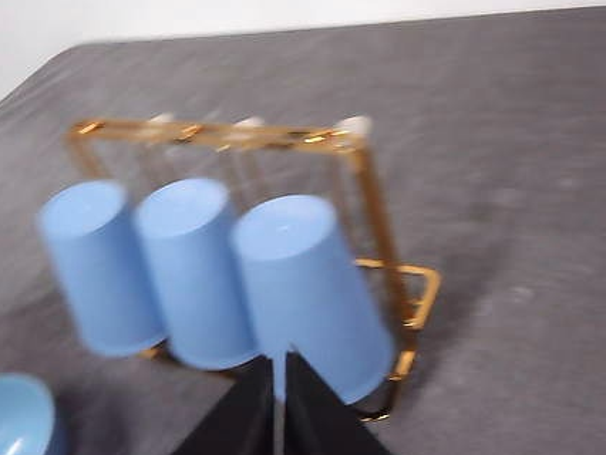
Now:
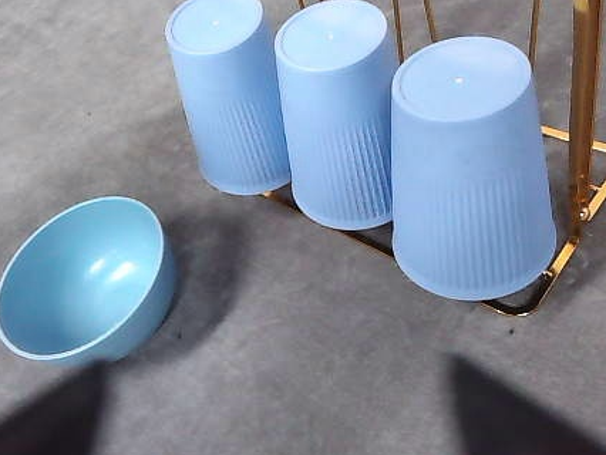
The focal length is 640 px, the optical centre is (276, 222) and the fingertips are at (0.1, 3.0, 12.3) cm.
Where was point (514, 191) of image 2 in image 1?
[343, 307]
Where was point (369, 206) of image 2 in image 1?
[238, 345]
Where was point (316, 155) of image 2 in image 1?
[187, 307]
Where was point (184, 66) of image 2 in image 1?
[59, 248]
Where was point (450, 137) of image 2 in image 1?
[284, 271]
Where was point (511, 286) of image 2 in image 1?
[362, 390]
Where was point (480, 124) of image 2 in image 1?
[304, 258]
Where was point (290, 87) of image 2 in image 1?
[156, 252]
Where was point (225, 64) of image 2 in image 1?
[97, 241]
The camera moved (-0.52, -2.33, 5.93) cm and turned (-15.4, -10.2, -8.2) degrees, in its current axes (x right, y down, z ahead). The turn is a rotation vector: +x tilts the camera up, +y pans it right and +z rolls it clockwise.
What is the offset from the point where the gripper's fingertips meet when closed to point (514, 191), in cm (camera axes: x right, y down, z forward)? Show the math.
Match in image 1: (343, 307)
Lens distortion: small
Corrected for the turn = (343, 307) rotated by (15.4, 10.2, 8.2) degrees = (461, 151)
Disparity in x = 461 - 514 = -53 px
Pixels from centre = 461 - 276 = 185 px
Depth = (focal length * move right - pixels from centre * move ahead) / disparity = (640 * (-0.52) - 185 * 5.93) / (-53) = (-332.8 - 1097.05) / (-53) = -1429.85 / (-53) = 27.0 cm
Right of the camera = (x - centre x) * depth / focal length = (514 - 276) * 27.0 / 640 = 10.0 cm
Down from the camera = (y - centre y) * depth / focal length = (191 - 222) * 27.0 / 640 = -1.3 cm
Offset = (right, down, depth) - fingertips = (10.0, -1.3, 27.0) - (0.1, 3.0, 12.3) = (9.9, -4.3, 14.7) cm
Between the fingers? no
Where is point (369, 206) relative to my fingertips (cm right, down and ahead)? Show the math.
Match in image 1: (238, 345)
Lens distortion: small
Corrected for the turn = (238, 345) rotated by (15.4, 10.2, 8.2) degrees = (348, 173)
Disparity in y = 173 - 206 = -33 px
Pixels from centre = 173 - 222 = -49 px
Depth = (focal length * move down - pixels from centre * move ahead) / disparity = (640 * (-2.33) - (-49) * 5.93) / (-33) = (-1491.2 - (-290.57)) / (-33) = -1200.63 / (-33) = 36.4 cm
Right of the camera = (x - centre x) * depth / focal length = (369 - 276) * 36.4 / 640 = 5.3 cm
Down from the camera = (y - centre y) * depth / focal length = (206 - 222) * 36.4 / 640 = -0.9 cm
Offset = (right, down, depth) - fingertips = (5.3, -0.9, 36.4) - (0.1, 3.0, 12.3) = (5.2, -3.9, 24.1) cm
Between the fingers? no
